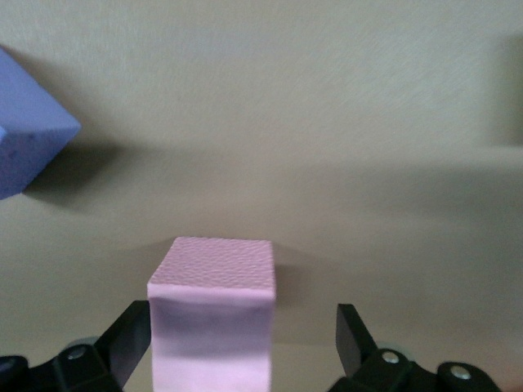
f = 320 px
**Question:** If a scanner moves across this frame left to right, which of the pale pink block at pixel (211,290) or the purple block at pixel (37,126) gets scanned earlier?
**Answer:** The purple block

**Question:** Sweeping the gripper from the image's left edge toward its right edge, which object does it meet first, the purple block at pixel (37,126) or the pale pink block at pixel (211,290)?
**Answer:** The purple block

